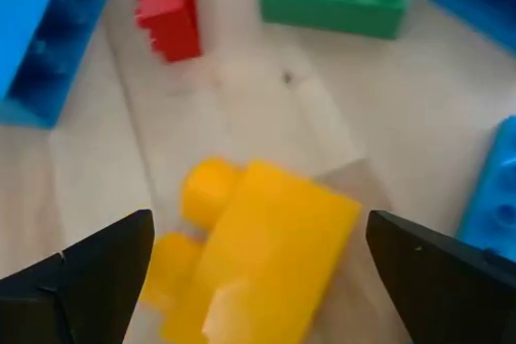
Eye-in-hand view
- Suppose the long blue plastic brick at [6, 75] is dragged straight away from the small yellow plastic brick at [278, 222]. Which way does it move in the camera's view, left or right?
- Left.
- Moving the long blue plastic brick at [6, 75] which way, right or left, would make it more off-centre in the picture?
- Left.
